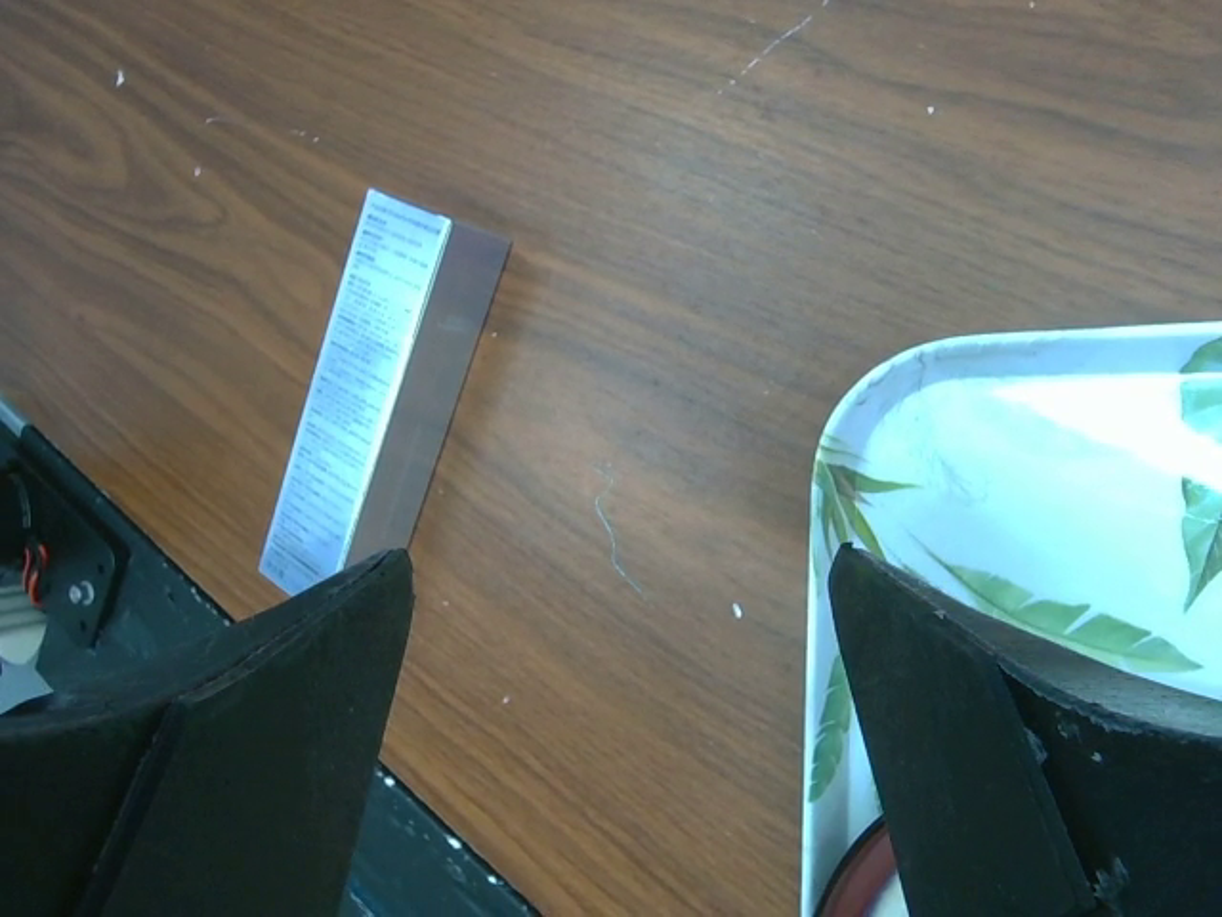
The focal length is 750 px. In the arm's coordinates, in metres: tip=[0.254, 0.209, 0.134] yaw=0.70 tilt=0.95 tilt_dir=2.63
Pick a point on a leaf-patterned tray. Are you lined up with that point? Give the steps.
Leaf-patterned tray: at (1037, 472)
Going straight down, the gripper lands at: (779, 519)
Gap right in the picture ≈ 0.078 m
Gap up in the picture ≈ 0.017 m
Picture right, in the arm's axes = (cos(yaw), sin(yaw)) = (cos(0.70), sin(0.70)) = (0.765, 0.644)
Picture up, in the arm's axes = (-sin(yaw), cos(yaw)) = (-0.644, 0.765)
Move = gap right × picture right + gap up × picture up = 0.078 × (0.765, 0.644) + 0.017 × (-0.644, 0.765) = (0.049, 0.063) m
Goal = tip + move = (0.254, 0.209) + (0.049, 0.063) = (0.303, 0.272) m
Distance to move = √(0.049² + 0.063²) = 0.080 m
Lined up (within 0.02 m)? 0.080 ≥ 0.02, so no
